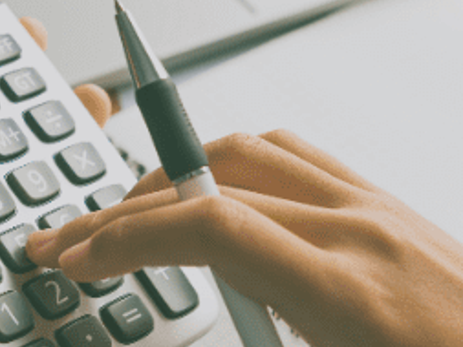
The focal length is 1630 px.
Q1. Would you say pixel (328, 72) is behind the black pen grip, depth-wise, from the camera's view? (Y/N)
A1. Y.

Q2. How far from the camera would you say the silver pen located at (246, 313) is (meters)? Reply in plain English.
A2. Approximately 0.374 metres.

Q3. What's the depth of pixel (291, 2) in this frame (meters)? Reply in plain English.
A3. Maybe 0.525 metres.

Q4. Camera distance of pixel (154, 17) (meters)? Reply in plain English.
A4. Pixel (154, 17) sits about 0.518 metres away.

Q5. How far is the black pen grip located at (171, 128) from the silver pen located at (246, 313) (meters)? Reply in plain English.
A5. Best guess: 0.048 metres.

